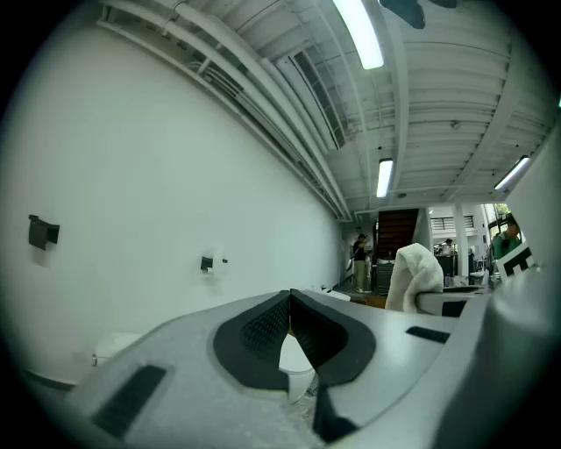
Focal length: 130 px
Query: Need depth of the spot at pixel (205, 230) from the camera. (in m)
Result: 0.910
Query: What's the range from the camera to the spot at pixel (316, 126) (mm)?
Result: 1343
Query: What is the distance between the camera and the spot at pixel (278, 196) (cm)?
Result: 168.1
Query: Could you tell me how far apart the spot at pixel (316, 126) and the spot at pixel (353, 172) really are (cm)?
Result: 139.0
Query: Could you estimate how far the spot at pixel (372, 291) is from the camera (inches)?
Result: 123.7
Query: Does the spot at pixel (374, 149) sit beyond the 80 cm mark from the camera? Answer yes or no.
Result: Yes.
